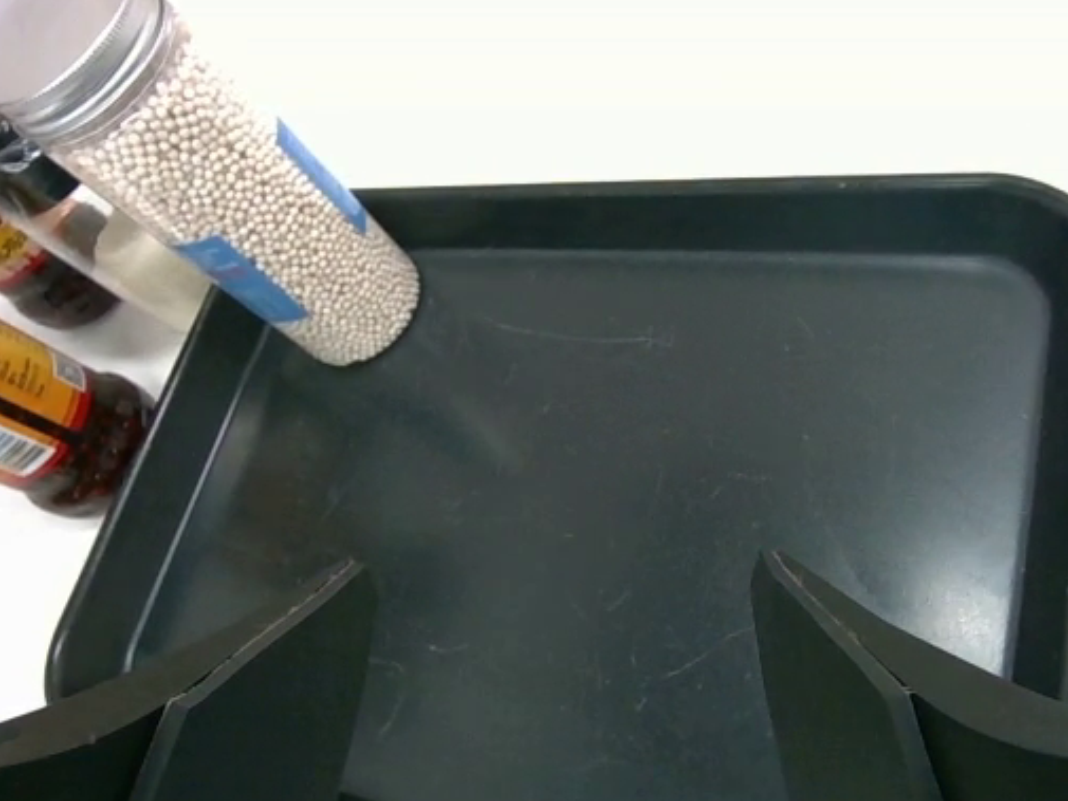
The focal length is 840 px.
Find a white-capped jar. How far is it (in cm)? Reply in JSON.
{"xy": [94, 68], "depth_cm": 21.9}
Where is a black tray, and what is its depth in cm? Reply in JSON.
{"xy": [650, 385], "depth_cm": 29.3}
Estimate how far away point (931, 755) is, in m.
0.073
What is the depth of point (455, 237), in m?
0.346
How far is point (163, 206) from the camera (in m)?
0.256
